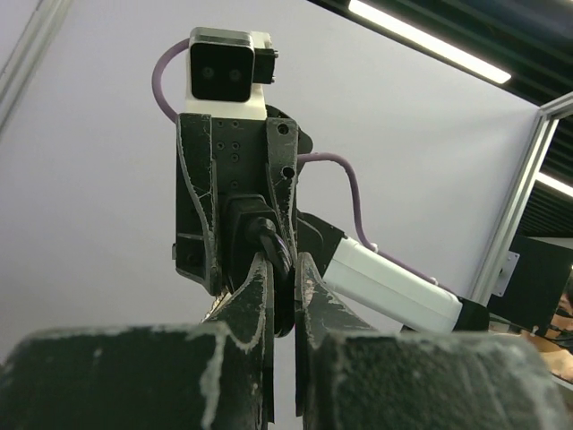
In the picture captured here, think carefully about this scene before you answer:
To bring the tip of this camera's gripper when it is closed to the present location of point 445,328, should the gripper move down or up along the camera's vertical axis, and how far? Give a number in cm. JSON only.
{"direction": "down", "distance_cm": 10.6}

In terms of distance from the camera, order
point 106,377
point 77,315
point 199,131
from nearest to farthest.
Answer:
1. point 106,377
2. point 199,131
3. point 77,315

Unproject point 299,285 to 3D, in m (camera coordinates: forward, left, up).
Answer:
(0.106, -0.002, -0.021)

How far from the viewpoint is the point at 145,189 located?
2.265 feet

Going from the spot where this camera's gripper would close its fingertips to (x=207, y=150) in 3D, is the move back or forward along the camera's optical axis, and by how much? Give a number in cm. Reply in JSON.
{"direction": "forward", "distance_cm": 5.7}

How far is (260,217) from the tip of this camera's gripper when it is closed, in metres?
0.03

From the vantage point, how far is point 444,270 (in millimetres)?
711

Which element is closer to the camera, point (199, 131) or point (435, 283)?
point (199, 131)

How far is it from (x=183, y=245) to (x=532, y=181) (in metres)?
0.73

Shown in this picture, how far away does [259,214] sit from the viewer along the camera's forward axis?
0.563ft

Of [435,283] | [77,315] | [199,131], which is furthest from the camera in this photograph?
[77,315]

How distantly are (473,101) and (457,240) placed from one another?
289mm

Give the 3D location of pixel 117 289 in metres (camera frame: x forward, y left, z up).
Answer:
(0.684, 0.344, -0.149)

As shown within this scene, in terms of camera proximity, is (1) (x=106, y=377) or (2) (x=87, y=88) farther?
(2) (x=87, y=88)

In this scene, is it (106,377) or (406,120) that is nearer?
(106,377)

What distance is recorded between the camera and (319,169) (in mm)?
701

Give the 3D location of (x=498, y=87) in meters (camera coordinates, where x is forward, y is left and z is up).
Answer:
(0.719, -0.429, 0.264)

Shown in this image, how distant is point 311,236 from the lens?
1.019 ft

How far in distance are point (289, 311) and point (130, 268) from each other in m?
0.64

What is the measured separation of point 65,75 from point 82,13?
127mm

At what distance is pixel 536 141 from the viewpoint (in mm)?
693

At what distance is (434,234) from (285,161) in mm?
589

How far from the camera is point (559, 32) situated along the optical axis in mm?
2165

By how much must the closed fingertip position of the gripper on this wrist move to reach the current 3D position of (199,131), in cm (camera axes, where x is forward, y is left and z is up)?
(6.0, 5.3, 6.9)

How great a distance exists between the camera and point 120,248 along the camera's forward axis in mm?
687

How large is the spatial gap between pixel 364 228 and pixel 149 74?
528 mm

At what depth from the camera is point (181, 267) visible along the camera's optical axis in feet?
0.74
